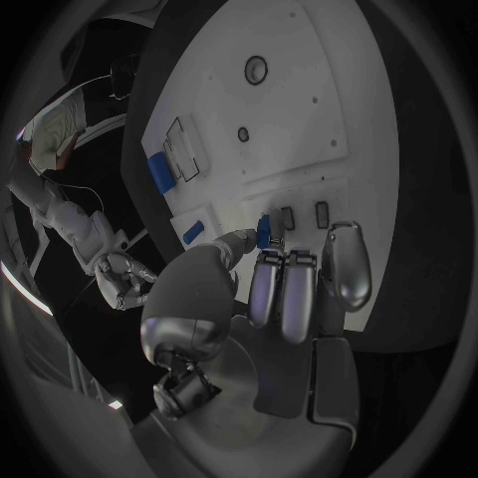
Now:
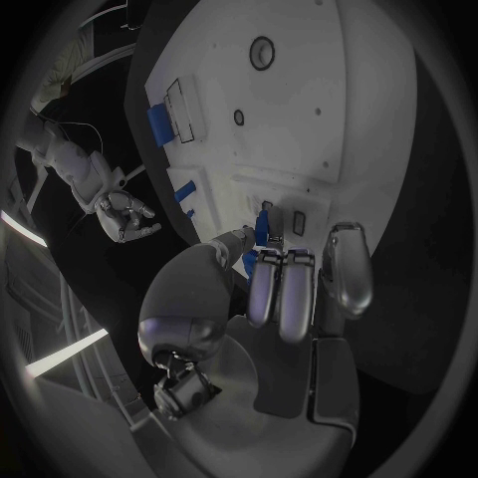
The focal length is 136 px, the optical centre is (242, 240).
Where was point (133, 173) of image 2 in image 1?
[137, 238]
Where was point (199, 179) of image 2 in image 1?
[207, 216]
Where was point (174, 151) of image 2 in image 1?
[176, 198]
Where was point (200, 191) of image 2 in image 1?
[209, 229]
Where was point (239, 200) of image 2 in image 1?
[254, 221]
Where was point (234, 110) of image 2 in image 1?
[237, 129]
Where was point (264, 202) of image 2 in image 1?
[282, 210]
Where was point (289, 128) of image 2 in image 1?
[293, 125]
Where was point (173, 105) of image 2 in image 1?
[174, 146]
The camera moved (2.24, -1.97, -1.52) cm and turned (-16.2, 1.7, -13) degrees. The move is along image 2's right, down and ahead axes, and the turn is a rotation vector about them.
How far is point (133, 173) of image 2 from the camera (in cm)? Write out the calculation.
Match in image 1: (137, 238)
Lens distortion: too large to triangulate
Depth by eye ~ 79.4 cm
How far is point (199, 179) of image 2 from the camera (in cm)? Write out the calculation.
Match in image 1: (207, 216)
Lens distortion: too large to triangulate
Depth by eye ~ 19.7 cm
